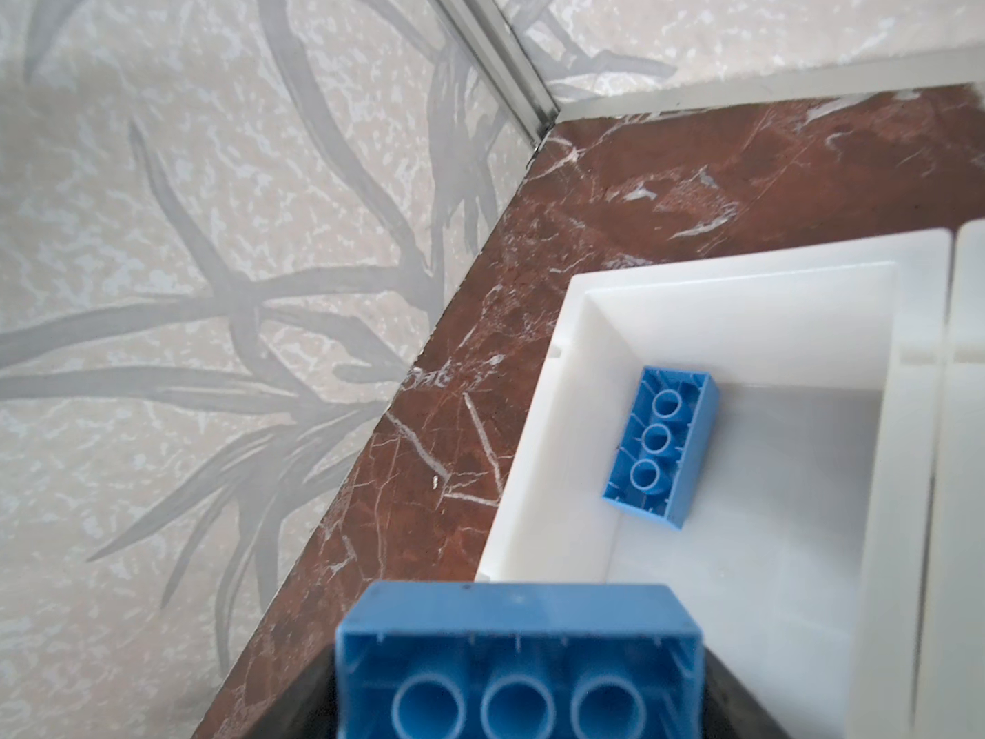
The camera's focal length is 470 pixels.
> Relative to the blue lego @ column 674, row 411, is the gripper on the right? (yes/no)
no
> Does the gripper overshoot the blue lego @ column 674, row 411 with its fingertips when it advances 4.8 cm in its pointing direction? (yes/no)
no
